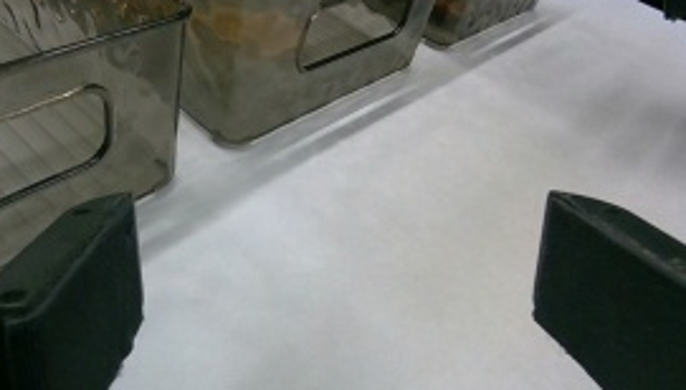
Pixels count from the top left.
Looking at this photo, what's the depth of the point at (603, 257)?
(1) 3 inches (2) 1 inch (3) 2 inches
1
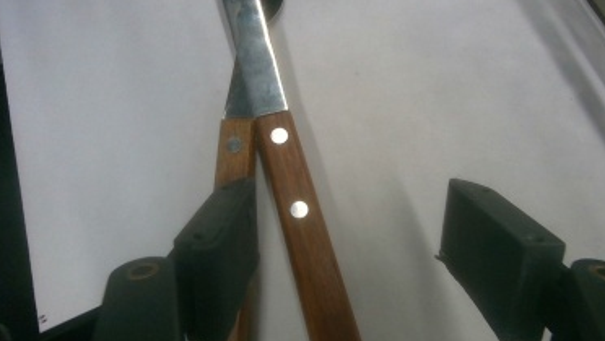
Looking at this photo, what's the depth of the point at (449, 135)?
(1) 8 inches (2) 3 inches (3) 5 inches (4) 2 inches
3
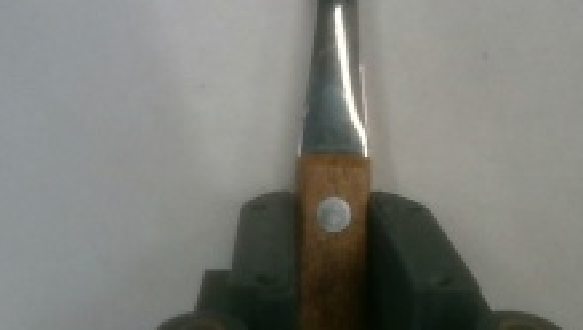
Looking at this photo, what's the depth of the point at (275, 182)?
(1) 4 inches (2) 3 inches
1
